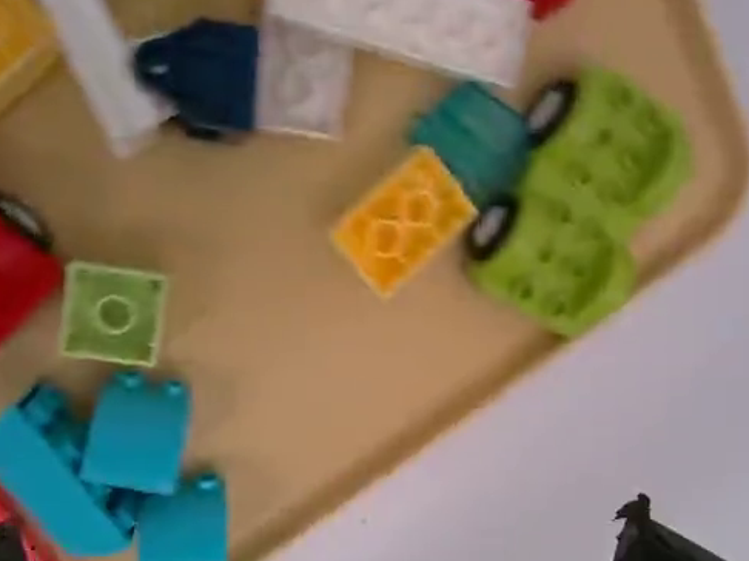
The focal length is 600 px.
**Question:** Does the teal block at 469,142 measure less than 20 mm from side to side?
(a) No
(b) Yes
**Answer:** a

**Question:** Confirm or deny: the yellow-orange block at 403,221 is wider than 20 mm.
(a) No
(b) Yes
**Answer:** b

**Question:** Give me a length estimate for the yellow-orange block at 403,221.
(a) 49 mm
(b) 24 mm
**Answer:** a

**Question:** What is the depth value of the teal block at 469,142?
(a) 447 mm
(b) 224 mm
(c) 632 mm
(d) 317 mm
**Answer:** b

